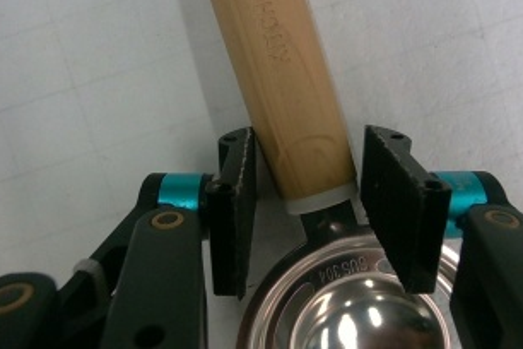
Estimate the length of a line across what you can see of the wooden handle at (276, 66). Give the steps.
Actual span: about 2.0 cm
Endpoints: (238, 79), (321, 53)
Span in pixels = sqrt((321 - 238)^2 + (79 - 53)^2) = 87 px
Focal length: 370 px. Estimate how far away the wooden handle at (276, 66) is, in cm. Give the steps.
Depth = focal length * actual span / span in pixels = 370 * 2.0 / 87 = 8.5 cm
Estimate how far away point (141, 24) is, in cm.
10.8
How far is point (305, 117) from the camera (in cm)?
8.3
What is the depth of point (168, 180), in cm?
7.4
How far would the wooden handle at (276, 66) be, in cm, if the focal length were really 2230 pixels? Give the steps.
Depth = focal length * actual span / span in pixels = 2230 * 2.0 / 87 = 51.3 cm
